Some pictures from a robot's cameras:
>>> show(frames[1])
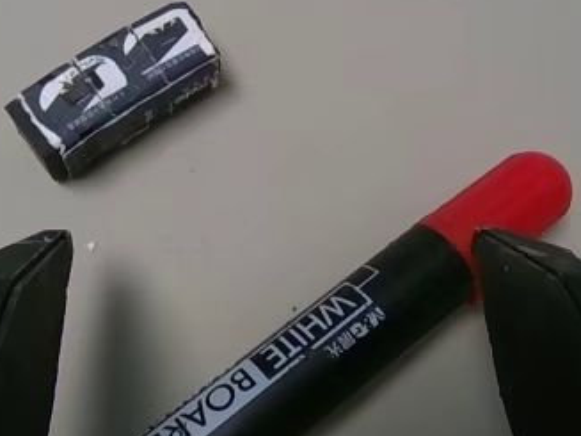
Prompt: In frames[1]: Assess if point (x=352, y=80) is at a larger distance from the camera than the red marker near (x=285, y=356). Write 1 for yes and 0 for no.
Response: 1

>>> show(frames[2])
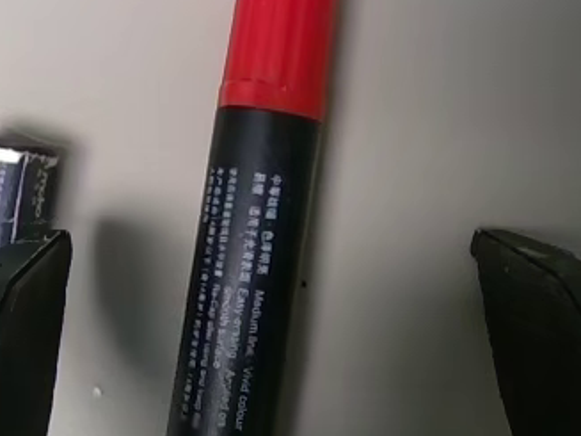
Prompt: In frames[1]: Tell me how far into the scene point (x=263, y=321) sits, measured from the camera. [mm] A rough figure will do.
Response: approximately 138 millimetres

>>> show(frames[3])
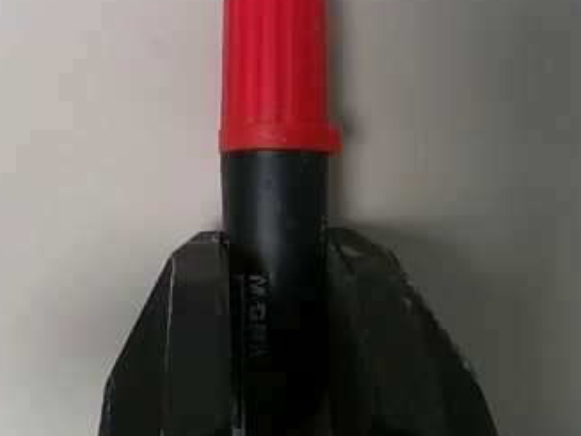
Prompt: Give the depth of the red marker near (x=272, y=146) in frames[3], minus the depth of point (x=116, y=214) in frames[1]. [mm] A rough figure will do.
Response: -28 millimetres

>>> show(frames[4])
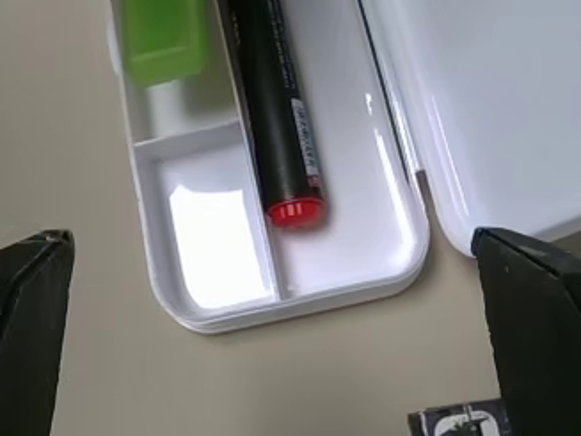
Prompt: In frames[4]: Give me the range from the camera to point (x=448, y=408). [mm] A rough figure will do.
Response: approximately 203 millimetres

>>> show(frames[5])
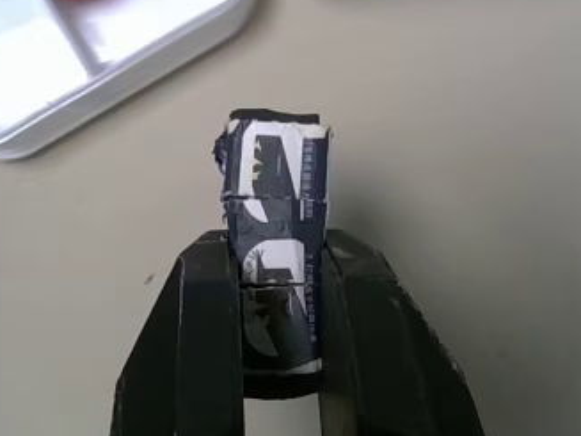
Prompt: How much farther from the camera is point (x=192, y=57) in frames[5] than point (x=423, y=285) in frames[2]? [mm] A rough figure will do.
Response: 45 millimetres

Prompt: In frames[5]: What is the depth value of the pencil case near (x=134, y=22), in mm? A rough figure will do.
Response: approximately 169 millimetres

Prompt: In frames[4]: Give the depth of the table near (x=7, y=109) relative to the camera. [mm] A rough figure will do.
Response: approximately 246 millimetres

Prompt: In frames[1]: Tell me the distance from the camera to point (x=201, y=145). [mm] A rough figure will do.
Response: approximately 147 millimetres

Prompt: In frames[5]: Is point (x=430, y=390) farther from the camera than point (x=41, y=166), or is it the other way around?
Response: point (x=41, y=166)

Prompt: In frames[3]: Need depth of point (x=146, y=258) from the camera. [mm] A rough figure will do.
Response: approximately 122 millimetres

